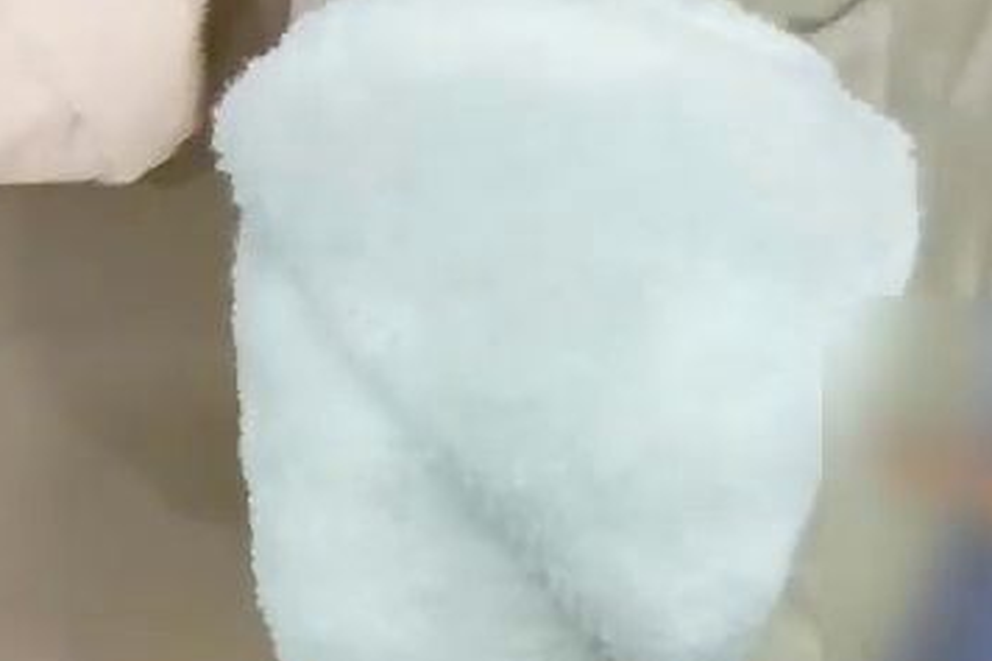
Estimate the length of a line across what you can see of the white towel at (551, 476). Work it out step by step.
Physical size ~ 6.0 cm
Edge pixels: (249, 501), (822, 455)
Size in the image = sqrt((822 - 249)**2 + (501 - 455)**2) = 575 px
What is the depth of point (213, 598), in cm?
37.5
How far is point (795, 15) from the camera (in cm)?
36.5
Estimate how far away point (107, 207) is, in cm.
30.7
